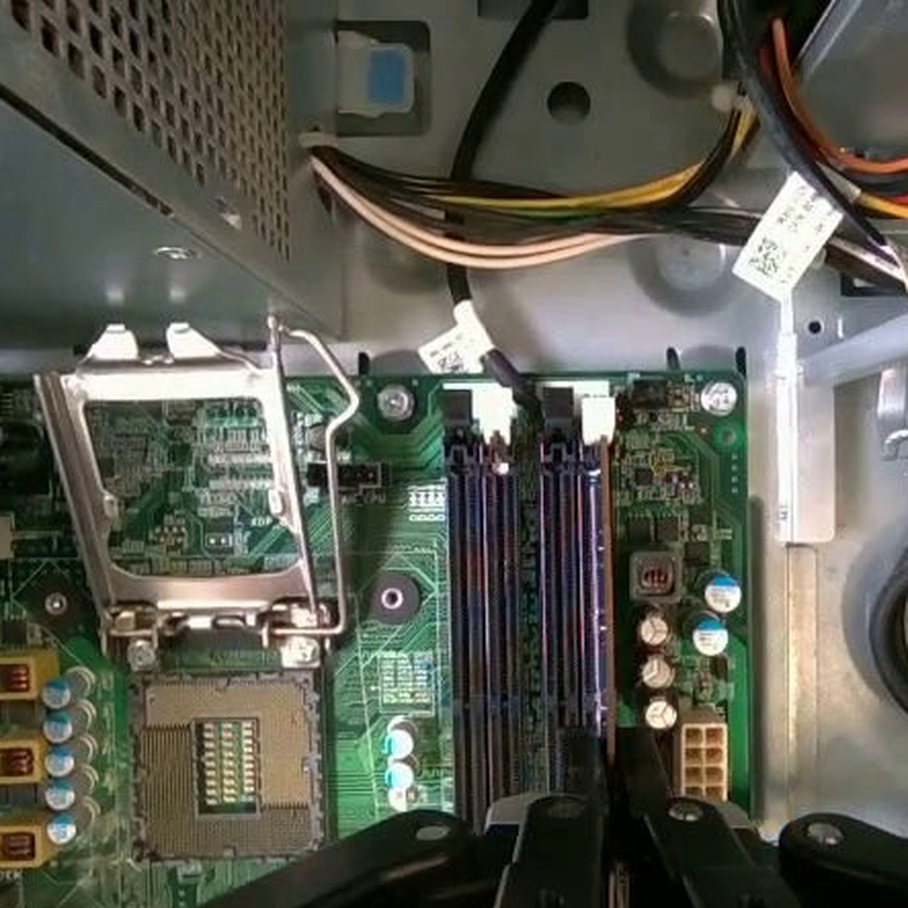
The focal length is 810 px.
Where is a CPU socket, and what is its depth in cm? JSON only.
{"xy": [222, 769], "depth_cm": 17.9}
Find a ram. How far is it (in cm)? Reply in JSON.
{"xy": [597, 593], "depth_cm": 16.9}
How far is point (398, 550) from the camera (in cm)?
18.0
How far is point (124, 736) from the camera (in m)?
0.18
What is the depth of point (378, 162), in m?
0.19
